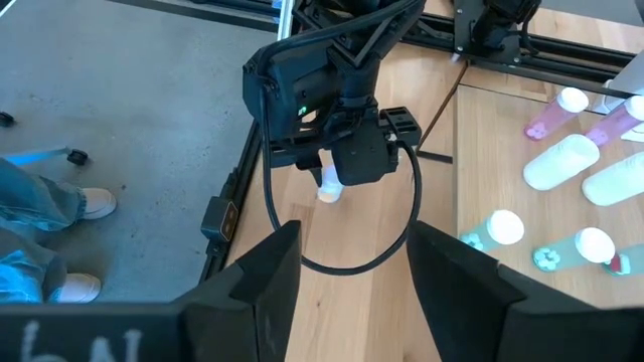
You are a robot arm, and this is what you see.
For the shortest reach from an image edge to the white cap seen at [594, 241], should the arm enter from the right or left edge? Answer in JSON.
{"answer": "right"}

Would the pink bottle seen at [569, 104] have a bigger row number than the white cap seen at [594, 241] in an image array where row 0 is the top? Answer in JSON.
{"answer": "no"}

